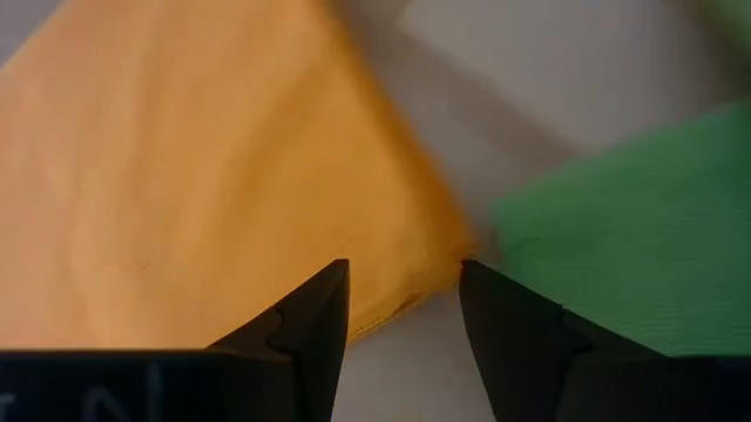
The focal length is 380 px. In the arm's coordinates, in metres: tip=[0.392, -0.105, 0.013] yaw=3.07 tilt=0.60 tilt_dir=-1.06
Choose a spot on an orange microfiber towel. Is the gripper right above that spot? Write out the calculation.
Orange microfiber towel: at (215, 165)
Going straight down, the gripper lands at: (421, 280)
Gap right in the image ~ -0.077 m
Gap up in the image ~ 0.043 m
Image right, in the arm's axes = (cos(yaw), sin(yaw)) = (cos(3.07), sin(3.07)) = (-0.997, 0.072)
Image up, in the arm's axes = (-sin(yaw), cos(yaw)) = (-0.072, -0.997)
Move = gap right * image right + gap up * image up = -0.077 * (-0.997, 0.072) + 0.043 * (-0.072, -0.997) = (0.074, -0.048) m
New position = tip + move = (0.392, -0.105) + (0.074, -0.048) = (0.466, -0.153) m
Distance to move = sqrt(0.074**2 + (-0.048)**2) = 0.088 m
Lined up (within 0.02 m)? 0.088 >= 0.02, so no
